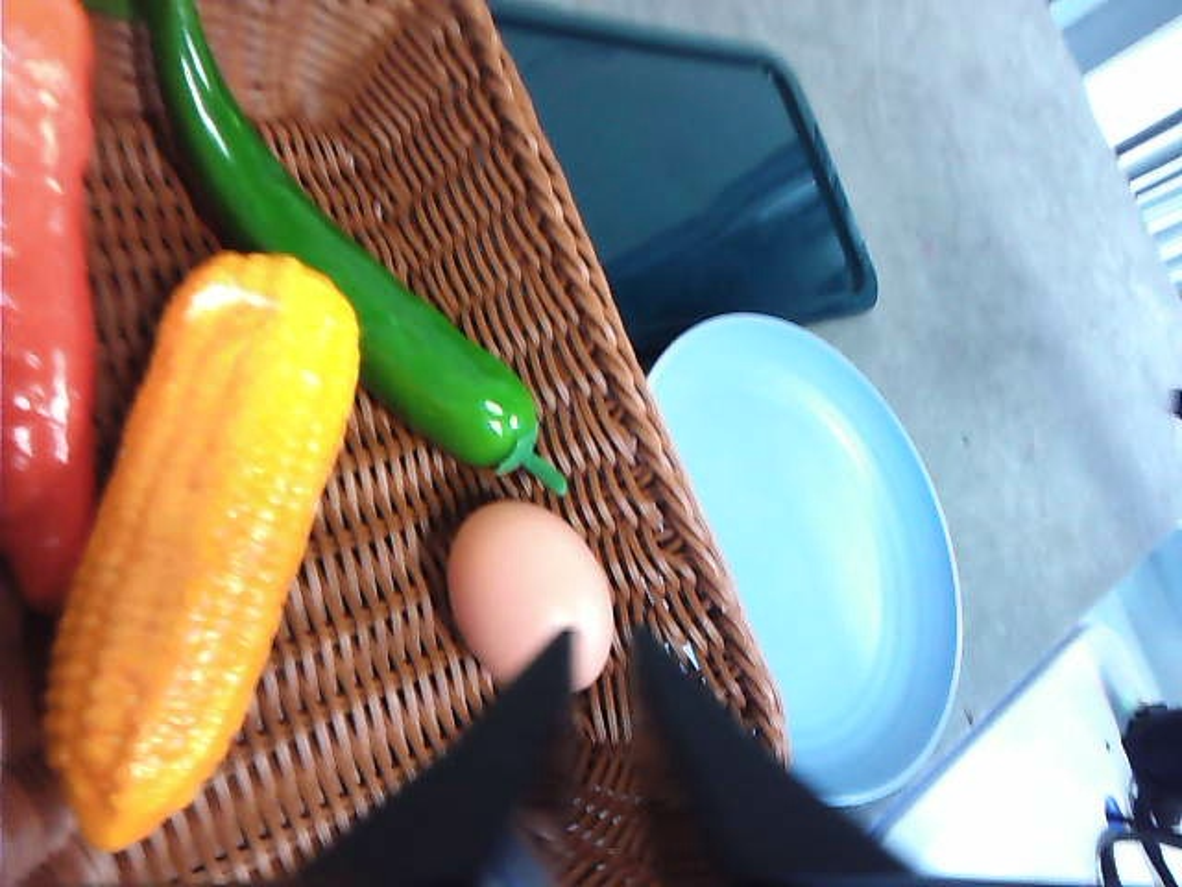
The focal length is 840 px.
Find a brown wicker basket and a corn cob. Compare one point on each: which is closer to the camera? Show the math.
Brown wicker basket: pixel (462, 222), depth ≈ 27.6 cm
Corn cob: pixel (204, 536), depth ≈ 17.7 cm
Compare the depths: 17.7 < 27.6
Closer to the camera: corn cob
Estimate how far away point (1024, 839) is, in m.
0.412
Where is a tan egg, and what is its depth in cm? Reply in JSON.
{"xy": [530, 592], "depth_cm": 23.1}
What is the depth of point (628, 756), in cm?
26.3
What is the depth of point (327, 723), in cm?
22.4
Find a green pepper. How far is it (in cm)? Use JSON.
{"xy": [370, 315], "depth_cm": 24.0}
